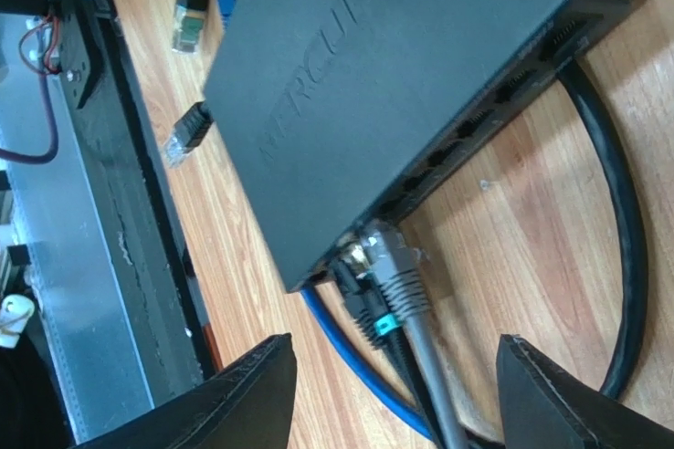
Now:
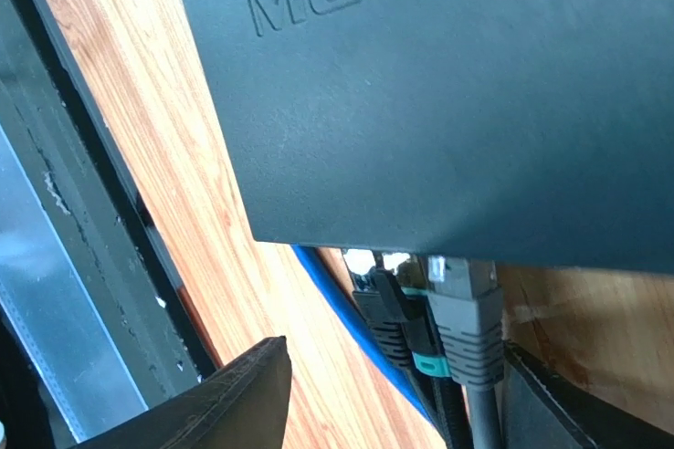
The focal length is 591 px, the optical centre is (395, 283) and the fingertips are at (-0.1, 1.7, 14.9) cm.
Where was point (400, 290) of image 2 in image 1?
[356, 276]
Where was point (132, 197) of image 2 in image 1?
[181, 250]
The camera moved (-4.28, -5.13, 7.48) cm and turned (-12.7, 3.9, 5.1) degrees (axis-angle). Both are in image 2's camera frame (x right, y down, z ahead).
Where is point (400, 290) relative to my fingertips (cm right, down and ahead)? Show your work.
Match in image 1: (356, 276)
Lens distortion: small
Corrected for the turn = (356, 276) rotated by (12.7, -3.9, -5.1) degrees = (307, 148)
Disparity in y = 148 - 290 = -142 px
Pixels from centre = 148 - 283 = -135 px
Depth = (focal length * move down - pixels from centre * move ahead) / disparity = (591 * (-5.13) - (-135) * 7.48) / (-142) = (-3031.83 - (-1009.8)) / (-142) = -2022.03 / (-142) = 14.2 cm
Right of the camera = (x - centre x) * depth / focal length = (400 - 395) * 14.2 / 591 = 0.1 cm
Down from the camera = (y - centre y) * depth / focal length = (290 - 283) * 14.2 / 591 = 0.2 cm
From the fingertips = (right, down, depth) - fingertips = (0.1, 0.2, 14.2) - (-0.1, 1.7, 14.9) = (0.2, -1.5, -0.7) cm
Between the fingers? maybe
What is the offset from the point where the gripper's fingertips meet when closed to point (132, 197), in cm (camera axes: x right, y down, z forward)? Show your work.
Match in image 1: (181, 250)
Lens distortion: small
Corrected for the turn = (181, 250) rotated by (12.7, -3.9, -5.1) degrees = (117, 135)
Disparity in y = 135 - 197 = -62 px
Pixels from centre = 135 - 283 = -148 px
Depth = (focal length * move down - pixels from centre * move ahead) / disparity = (591 * (-5.13) - (-148) * 7.48) / (-62) = (-3031.83 - (-1107.04)) / (-62) = -1924.79 / (-62) = 31.0 cm
Right of the camera = (x - centre x) * depth / focal length = (132 - 395) * 31.0 / 591 = -13.8 cm
Down from the camera = (y - centre y) * depth / focal length = (197 - 283) * 31.0 / 591 = -4.5 cm
From the fingertips = (right, down, depth) - fingertips = (-13.8, -4.5, 31.0) - (-0.1, 1.7, 14.9) = (-13.7, -6.2, 16.1) cm
Between the fingers? no
